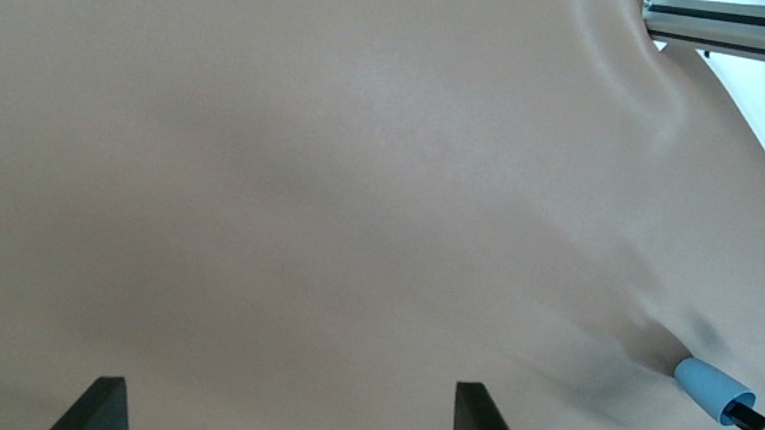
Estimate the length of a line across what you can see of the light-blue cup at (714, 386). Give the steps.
Physical span ≈ 6.7 cm
Edge pixels: (699, 405), (725, 374)
Span in pixels = √((725 - 699)² + (405 - 374)²) = 40 px
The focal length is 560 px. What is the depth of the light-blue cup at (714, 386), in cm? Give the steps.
Depth = focal length × physical span / span in pixels = 560 × 6.7 / 40 = 93.8 cm
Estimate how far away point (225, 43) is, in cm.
54.4
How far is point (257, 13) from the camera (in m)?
0.54
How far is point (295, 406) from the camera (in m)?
0.76
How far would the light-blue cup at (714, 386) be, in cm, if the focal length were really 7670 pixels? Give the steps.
Depth = focal length × physical span / span in pixels = 7670 × 6.7 / 40 = 1284.7 cm
